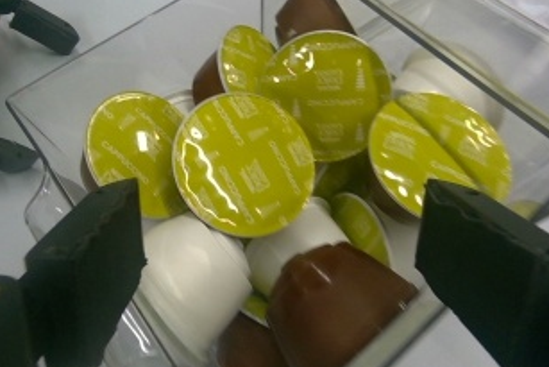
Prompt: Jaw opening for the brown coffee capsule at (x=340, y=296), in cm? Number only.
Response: 4.0

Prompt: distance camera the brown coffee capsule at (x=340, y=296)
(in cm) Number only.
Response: 10.9

